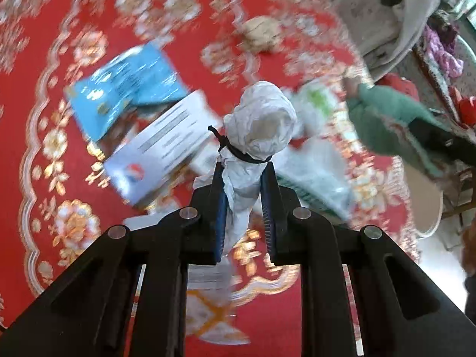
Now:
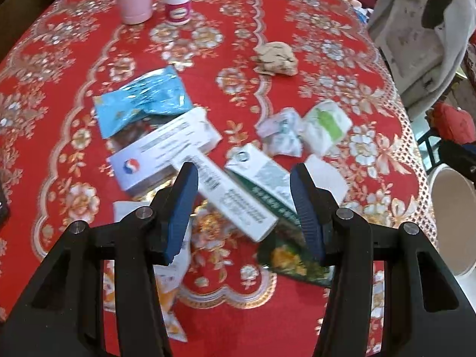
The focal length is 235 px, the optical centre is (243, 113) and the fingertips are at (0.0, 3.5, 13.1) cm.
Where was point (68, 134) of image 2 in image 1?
[37, 140]
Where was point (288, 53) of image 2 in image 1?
[274, 29]
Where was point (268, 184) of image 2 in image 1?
[295, 173]
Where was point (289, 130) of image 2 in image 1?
[292, 113]
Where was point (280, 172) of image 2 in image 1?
[298, 159]
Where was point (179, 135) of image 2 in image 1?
[180, 127]
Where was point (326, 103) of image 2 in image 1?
[314, 83]
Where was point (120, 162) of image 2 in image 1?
[118, 169]
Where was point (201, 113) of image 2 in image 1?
[201, 98]
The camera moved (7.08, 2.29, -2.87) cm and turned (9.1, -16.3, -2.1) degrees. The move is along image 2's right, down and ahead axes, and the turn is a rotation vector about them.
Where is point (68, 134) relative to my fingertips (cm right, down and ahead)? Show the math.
In image 1: (37, 140)
Lens distortion: too large to triangulate
Depth by eye ≈ 23.8 cm
Right of the camera ≈ -22.3 cm
Down from the camera ≈ 2.7 cm
From the fingertips = (right, down, depth) - fingertips = (-22.3, 2.7, 23.8) - (0.0, 3.5, 13.1) = (-22.3, -0.8, 10.7) cm
Between the fingers? no
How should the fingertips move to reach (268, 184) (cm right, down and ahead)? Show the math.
In image 1: (295, 173)
Lens distortion: small
Corrected for the turn = (295, 173) rotated by (-9.1, 16.3, 2.1) degrees = (375, 229)
Parallax in x = 375 - 268 = 107 px
Pixels from centre = 375 - 243 = 132 px
Depth = (focal length * move right - pixels from centre * move ahead) / parallax = (235 * 7.08 - 132 * (-2.87)) / 107 = (1663.8 - (-378.84)) / 107 = 2042.64 / 107 = 19.1 cm
Right of the camera ≈ 2.1 cm
Down from the camera ≈ 6.0 cm
From the fingertips = (right, down, depth) - fingertips = (2.1, 6.0, 19.1) - (0.0, 3.5, 13.1) = (2.1, 2.5, 6.0) cm
Between the fingers? no
